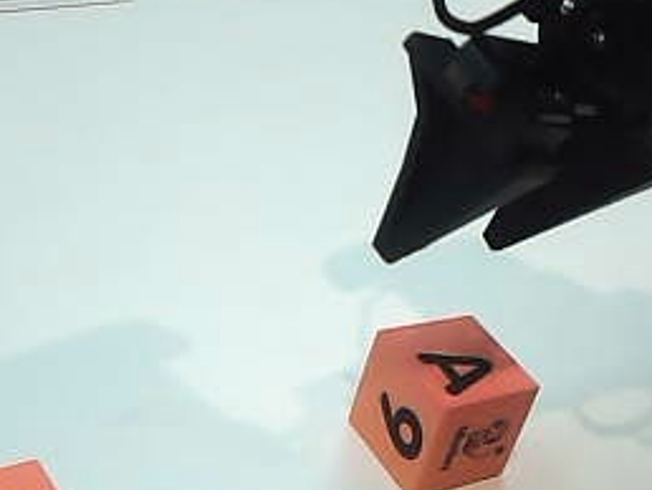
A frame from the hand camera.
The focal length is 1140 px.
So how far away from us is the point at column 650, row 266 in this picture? about 684 mm
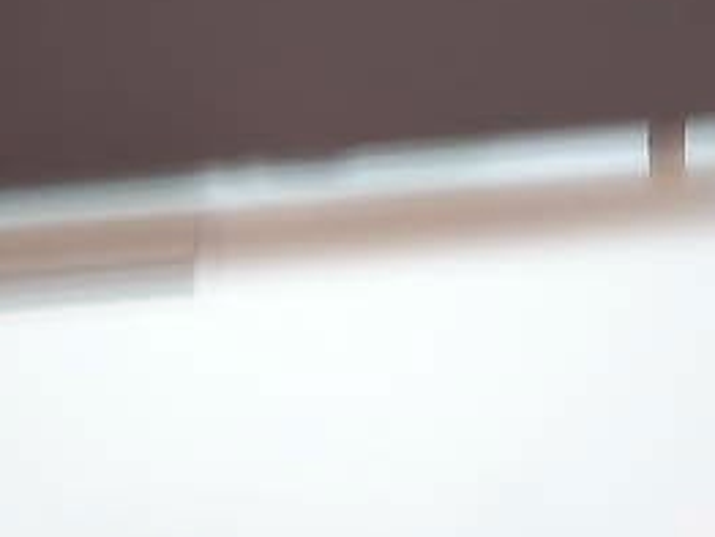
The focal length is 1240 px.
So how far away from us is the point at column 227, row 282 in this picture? about 730 mm
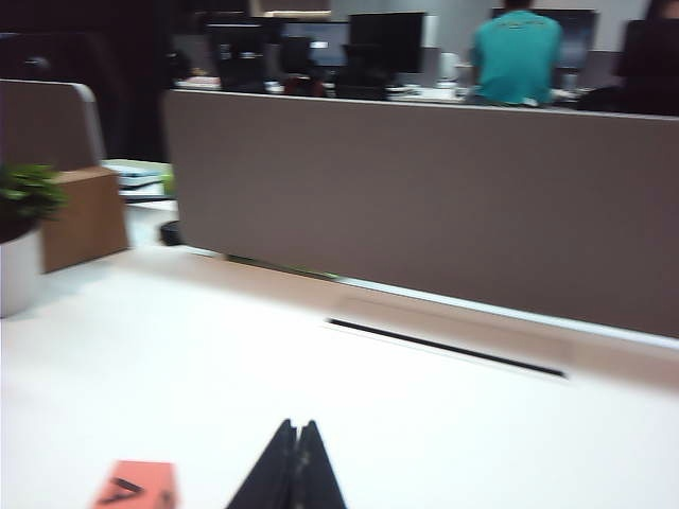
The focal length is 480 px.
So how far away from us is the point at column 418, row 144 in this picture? about 735 mm
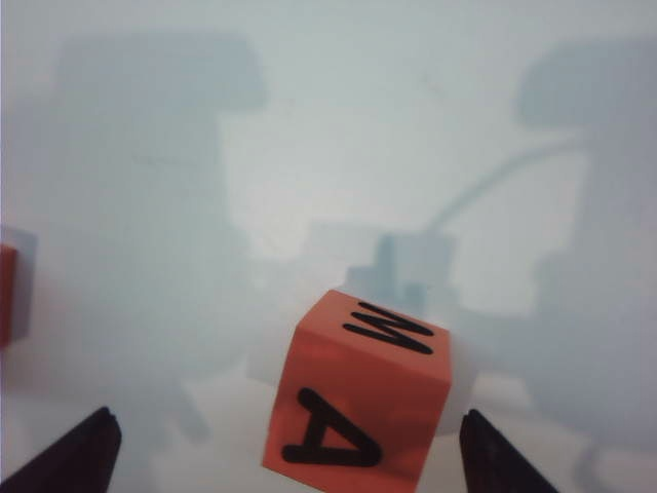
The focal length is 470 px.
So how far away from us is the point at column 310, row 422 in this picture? about 152 mm
